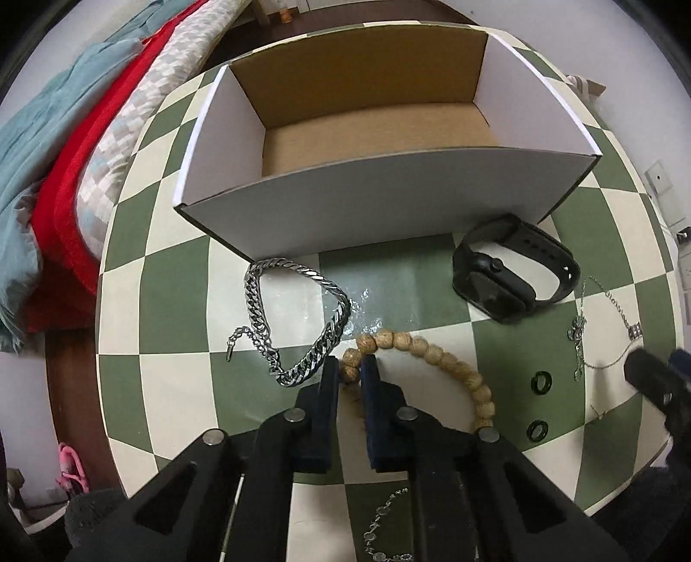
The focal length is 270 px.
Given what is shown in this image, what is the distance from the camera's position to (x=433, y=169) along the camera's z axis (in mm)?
82

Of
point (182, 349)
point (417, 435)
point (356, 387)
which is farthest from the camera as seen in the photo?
point (182, 349)

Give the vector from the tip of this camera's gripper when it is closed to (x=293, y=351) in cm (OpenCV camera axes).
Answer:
(-2.8, -0.4, 0.6)

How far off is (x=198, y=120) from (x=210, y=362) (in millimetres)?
135

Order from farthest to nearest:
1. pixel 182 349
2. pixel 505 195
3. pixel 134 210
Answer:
pixel 134 210 → pixel 182 349 → pixel 505 195

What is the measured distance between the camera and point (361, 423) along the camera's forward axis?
0.12 meters

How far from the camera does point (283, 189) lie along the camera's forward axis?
0.09 metres

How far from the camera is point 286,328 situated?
14.0 cm

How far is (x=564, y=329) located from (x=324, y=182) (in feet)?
0.49

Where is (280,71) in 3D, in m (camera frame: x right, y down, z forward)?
(-0.044, -0.146, 0.125)

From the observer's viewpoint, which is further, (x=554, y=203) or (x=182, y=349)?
(x=182, y=349)

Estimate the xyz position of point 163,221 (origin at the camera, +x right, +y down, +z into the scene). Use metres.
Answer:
(-0.151, -0.059, 0.174)

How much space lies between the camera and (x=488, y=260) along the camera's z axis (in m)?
0.10

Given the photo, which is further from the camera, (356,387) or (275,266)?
(275,266)

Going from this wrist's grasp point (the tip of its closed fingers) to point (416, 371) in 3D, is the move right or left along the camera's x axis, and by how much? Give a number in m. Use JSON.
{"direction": "right", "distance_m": 0.035}

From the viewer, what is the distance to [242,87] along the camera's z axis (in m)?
0.13

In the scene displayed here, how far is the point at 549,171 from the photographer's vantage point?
0.08m

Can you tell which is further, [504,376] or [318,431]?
[504,376]

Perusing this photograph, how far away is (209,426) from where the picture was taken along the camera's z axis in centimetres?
13.4

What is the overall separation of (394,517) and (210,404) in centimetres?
12.8

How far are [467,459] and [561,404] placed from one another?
0.10 meters

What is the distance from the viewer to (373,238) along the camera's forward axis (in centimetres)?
13.6

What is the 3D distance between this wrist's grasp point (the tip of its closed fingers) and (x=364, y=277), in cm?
4.5

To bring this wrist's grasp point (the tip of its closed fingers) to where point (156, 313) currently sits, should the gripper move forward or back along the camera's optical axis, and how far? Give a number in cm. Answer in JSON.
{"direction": "forward", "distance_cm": 2.6}

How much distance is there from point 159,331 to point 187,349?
0.108 feet

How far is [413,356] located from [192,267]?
0.496 ft

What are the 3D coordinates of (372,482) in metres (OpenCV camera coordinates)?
(0.013, 0.101, 0.115)
